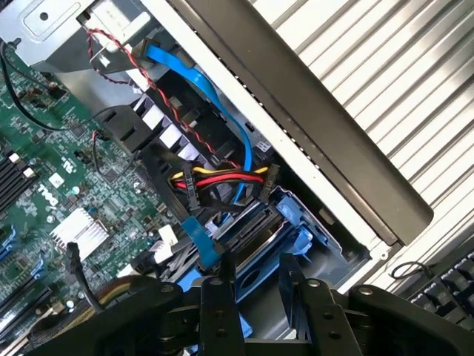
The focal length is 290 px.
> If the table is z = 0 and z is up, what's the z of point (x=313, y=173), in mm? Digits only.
179
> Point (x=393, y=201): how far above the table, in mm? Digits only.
178
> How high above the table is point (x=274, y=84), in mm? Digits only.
180
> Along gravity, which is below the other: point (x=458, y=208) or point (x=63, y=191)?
point (x=458, y=208)
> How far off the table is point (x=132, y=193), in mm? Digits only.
31
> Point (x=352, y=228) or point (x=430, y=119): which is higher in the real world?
point (x=352, y=228)
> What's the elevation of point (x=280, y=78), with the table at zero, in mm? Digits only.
179
